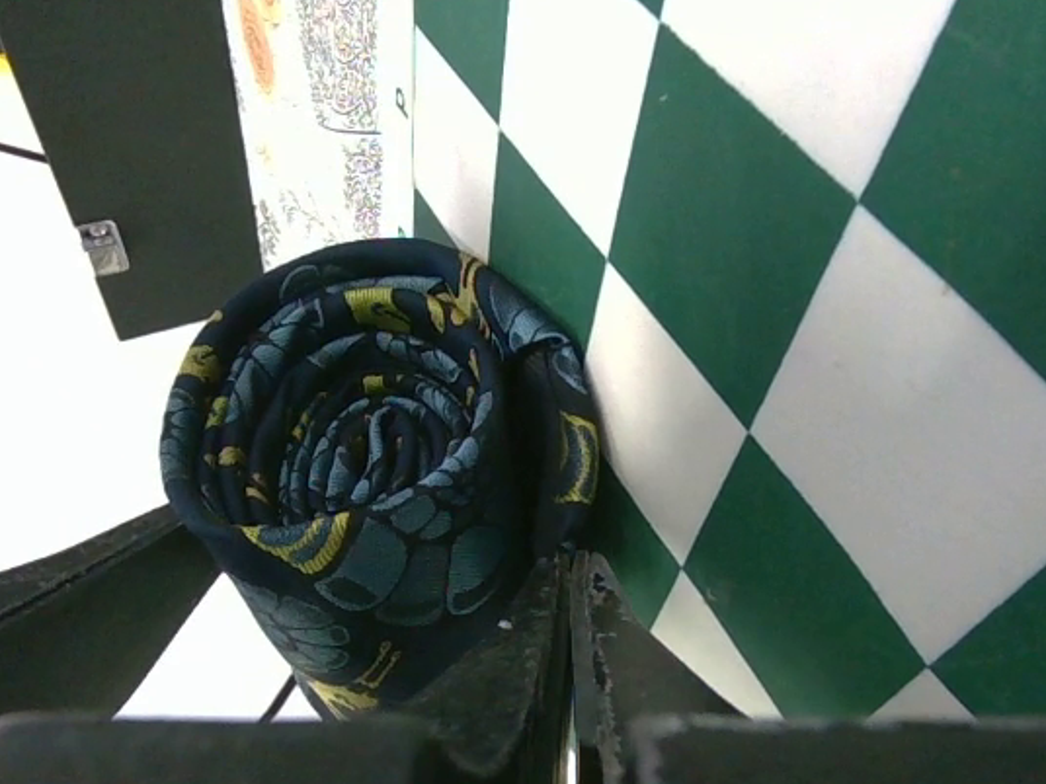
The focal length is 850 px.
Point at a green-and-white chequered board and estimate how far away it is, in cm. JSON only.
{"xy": [951, 238], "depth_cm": 7.7}
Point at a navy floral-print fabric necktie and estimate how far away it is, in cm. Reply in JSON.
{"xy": [383, 424], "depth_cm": 17.1}
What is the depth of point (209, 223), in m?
0.39
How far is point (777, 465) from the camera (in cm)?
11.0
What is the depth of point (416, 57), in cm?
17.0
